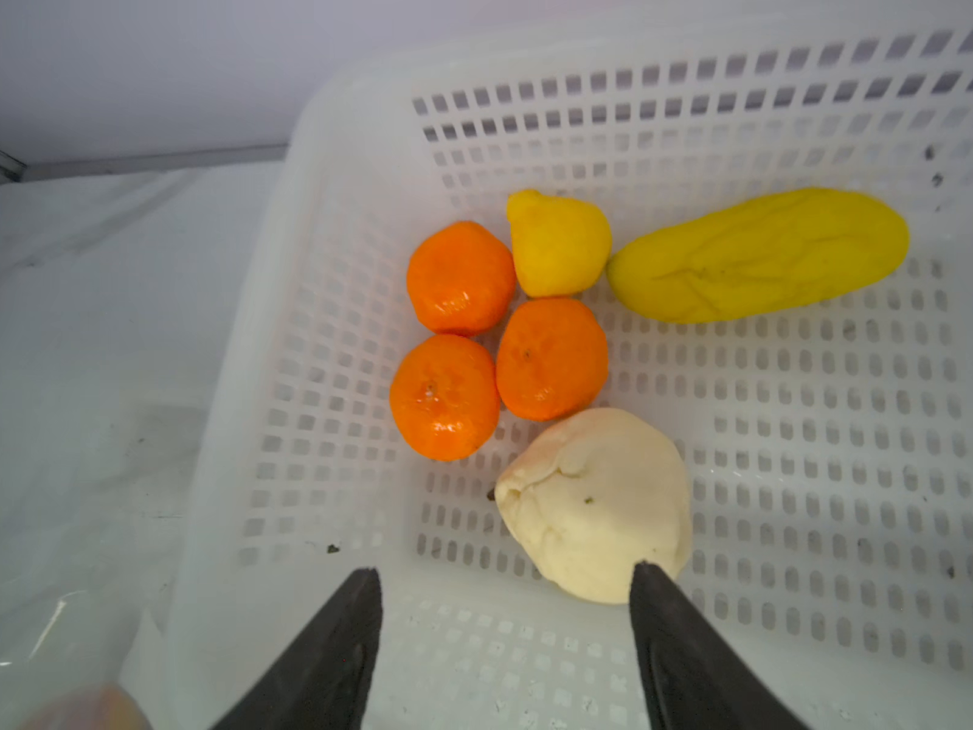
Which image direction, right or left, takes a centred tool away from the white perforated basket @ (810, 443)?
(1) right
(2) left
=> (2) left
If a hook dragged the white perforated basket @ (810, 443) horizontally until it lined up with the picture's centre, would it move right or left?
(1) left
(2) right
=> (1) left
